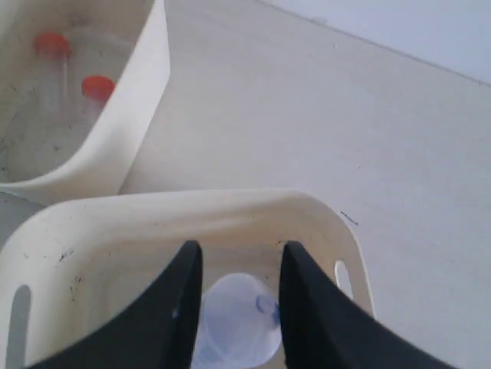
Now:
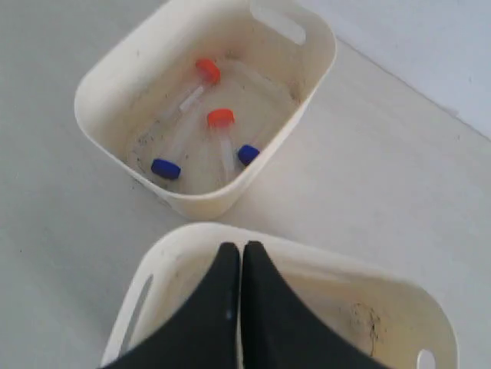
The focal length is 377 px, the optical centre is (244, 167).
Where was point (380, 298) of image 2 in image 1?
[290, 225]
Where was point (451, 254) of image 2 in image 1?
[355, 162]
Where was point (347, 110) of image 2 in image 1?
[220, 49]
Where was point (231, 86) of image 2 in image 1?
[87, 57]
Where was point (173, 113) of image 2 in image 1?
[27, 104]
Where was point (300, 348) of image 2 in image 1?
on the gripper
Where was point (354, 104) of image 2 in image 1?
[226, 41]
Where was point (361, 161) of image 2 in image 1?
[247, 97]
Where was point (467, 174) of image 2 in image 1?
[352, 79]
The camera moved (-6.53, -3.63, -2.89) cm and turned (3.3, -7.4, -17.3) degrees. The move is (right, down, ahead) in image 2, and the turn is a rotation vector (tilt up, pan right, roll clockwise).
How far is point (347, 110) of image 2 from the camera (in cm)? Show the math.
In image 1: (220, 49)
Lens distortion: small
Without the rotation = (220, 49) rotated by (-3.3, 7.4, 17.3) degrees = (301, 77)
Disparity in x = 301 − 347 = -46 px
Pixels from centre = 301 − 244 = 57 px
Depth = (focal length × move right − pixels from centre × move ahead) / disparity = (377 × (-6.53) − 57 × (-2.89)) / (-46) = (-2461.81 − (-164.73)) / (-46) = -2297.08 / (-46) = 49.9 cm
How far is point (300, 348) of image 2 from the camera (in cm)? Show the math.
In image 1: it moves with the camera, so can't triangulate
Depth ≈ 6.5 cm
